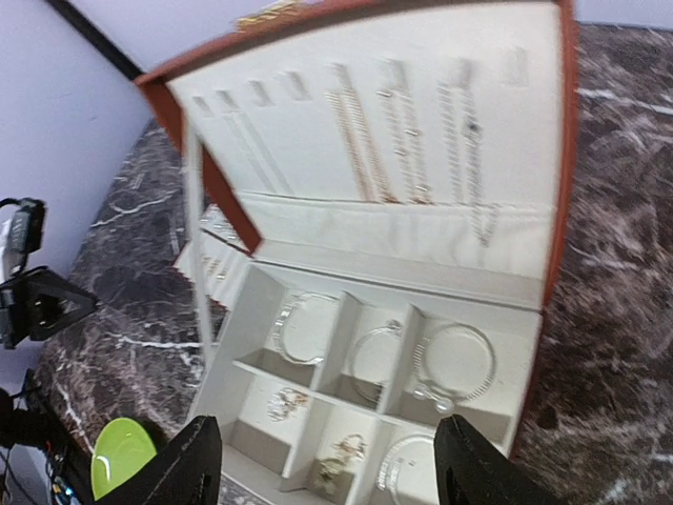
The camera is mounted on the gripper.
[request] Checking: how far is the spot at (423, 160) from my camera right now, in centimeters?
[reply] 17.1 centimeters
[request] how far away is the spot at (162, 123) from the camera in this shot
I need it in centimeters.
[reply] 21.2 centimeters
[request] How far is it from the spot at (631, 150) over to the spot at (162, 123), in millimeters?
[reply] 389 millimeters
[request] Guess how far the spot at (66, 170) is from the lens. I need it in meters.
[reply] 0.634 meters
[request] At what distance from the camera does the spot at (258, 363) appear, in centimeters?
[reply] 31.6 centimeters
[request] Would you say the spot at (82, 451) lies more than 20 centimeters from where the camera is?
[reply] yes
